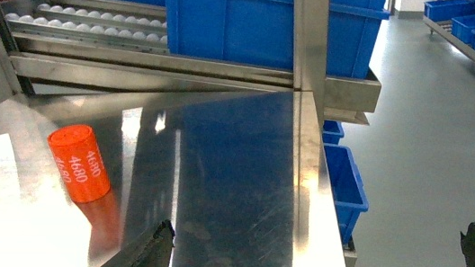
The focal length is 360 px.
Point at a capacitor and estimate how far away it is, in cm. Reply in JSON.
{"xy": [79, 164], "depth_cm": 40.4}
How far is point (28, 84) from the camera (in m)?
0.759
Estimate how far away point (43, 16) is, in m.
1.029
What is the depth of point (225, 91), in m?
0.758
